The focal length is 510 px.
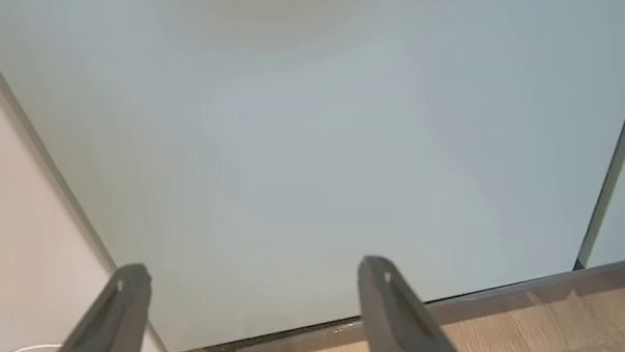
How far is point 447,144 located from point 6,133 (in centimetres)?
31.0

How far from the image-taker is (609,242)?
513 mm

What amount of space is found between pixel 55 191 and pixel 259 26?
189mm

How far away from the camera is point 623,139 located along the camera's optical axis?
1.403 feet

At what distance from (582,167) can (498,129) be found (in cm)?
10.1

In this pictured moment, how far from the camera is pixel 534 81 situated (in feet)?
1.220

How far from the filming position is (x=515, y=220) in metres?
0.465

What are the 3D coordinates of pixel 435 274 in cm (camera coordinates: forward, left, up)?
(49.4, -11.8, -9.6)

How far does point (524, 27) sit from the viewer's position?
1.125ft

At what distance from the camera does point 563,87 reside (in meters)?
0.381

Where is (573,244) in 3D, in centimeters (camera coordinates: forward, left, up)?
(50.5, -24.9, -6.7)

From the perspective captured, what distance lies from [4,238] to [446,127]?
0.344m

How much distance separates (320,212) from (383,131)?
0.278 feet

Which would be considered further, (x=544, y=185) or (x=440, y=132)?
(x=544, y=185)

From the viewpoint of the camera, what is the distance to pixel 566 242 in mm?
501

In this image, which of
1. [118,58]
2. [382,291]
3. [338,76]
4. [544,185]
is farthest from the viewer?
[544,185]

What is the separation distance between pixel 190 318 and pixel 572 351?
409 millimetres

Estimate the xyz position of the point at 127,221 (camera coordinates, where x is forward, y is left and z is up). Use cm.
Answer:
(37.5, 14.3, -3.6)

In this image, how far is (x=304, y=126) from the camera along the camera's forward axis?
0.354m

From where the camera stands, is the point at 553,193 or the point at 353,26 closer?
the point at 353,26

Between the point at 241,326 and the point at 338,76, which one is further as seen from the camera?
the point at 241,326

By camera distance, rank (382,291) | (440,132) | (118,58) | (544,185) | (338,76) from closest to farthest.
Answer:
(382,291) < (118,58) < (338,76) < (440,132) < (544,185)

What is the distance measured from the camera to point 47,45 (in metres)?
0.280
